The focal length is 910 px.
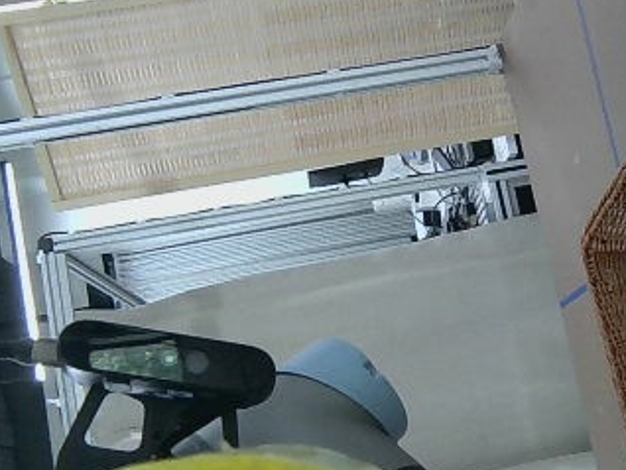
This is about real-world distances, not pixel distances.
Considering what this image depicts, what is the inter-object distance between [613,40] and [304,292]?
1.12 meters

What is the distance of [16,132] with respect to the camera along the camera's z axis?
1.37 metres

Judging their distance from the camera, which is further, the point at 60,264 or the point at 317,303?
the point at 60,264

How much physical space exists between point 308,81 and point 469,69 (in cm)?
23.9

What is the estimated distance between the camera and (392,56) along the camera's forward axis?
1.85 meters

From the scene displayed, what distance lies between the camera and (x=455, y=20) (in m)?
1.83

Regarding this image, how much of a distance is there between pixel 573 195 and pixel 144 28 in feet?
3.33

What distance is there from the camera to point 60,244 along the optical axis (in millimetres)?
2067

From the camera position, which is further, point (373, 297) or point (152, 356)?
point (373, 297)

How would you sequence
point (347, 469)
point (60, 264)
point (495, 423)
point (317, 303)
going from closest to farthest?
point (347, 469)
point (495, 423)
point (317, 303)
point (60, 264)

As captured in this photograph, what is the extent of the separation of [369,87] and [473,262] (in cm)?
60.3

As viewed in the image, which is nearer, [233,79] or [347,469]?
[347,469]

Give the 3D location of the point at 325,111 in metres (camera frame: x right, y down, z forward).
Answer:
(0.028, -0.252, 1.882)

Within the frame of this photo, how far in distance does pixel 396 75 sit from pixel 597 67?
463mm

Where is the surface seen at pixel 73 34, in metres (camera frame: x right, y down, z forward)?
(-0.446, -0.378, 1.814)

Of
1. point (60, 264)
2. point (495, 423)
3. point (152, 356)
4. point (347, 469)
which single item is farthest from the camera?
point (60, 264)

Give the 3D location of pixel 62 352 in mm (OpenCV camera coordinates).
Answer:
(-96, 46, 365)

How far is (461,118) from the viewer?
1898 mm

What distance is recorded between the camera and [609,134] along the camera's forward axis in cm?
92.1

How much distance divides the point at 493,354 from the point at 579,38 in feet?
3.07

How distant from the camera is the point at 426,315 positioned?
1.83m

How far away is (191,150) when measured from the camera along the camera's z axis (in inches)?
74.71

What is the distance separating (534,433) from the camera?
1734 millimetres
